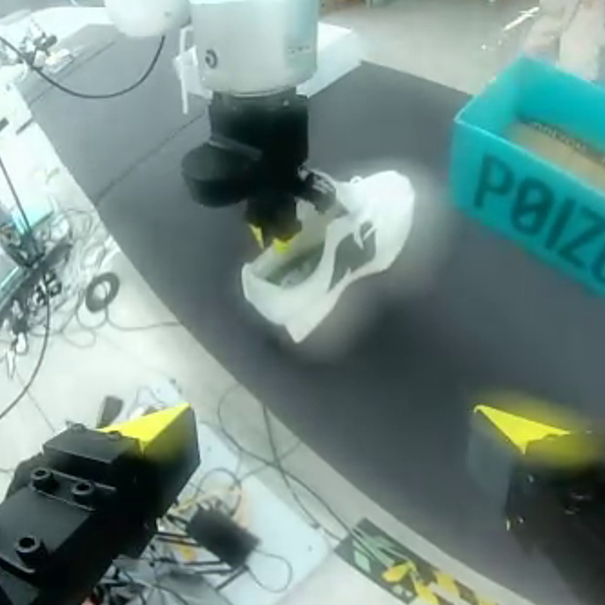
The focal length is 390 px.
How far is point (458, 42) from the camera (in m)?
2.390
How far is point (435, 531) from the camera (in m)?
0.342
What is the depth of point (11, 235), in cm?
161.1
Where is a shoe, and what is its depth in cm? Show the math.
Location: (297, 282)
Edge pixels: (308, 217), (361, 279)
Size in the image = √((361 − 308)² + (279 − 217)²) = 82 px
Physical size ≈ 10.5 cm
Depth = focal length × physical size ÷ size in the image = 390 × 10.5 ÷ 82 = 49.9 cm
